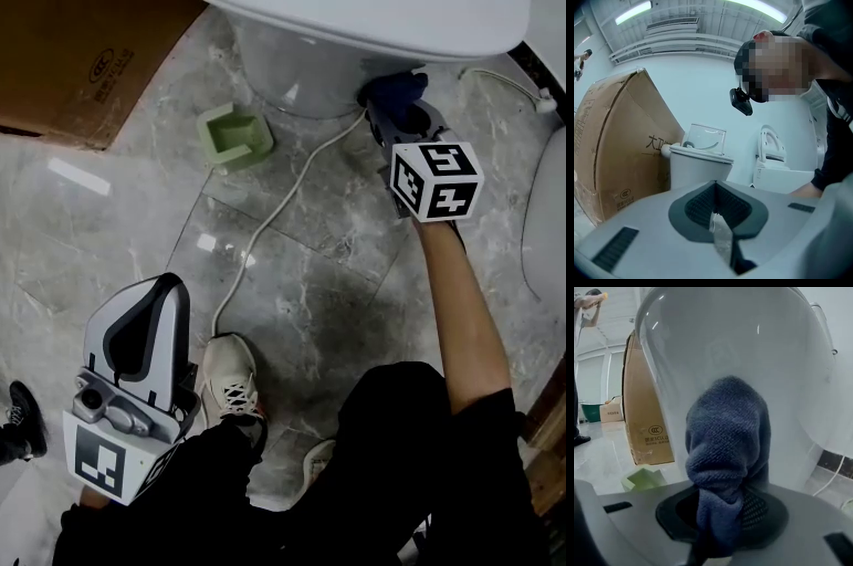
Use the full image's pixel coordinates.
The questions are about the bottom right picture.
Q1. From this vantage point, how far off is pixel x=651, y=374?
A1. 37.2 cm

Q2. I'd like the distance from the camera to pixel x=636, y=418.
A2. 38.2 cm

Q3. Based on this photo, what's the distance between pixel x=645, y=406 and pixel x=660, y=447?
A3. 20.1 cm

